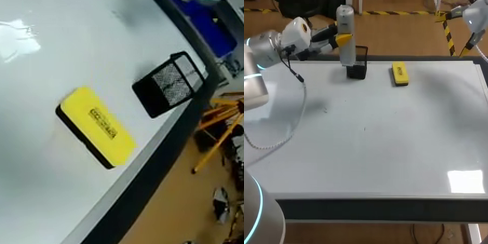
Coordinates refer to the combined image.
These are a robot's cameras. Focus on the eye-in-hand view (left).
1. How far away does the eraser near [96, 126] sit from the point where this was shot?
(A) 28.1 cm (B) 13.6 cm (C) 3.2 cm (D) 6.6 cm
(A)
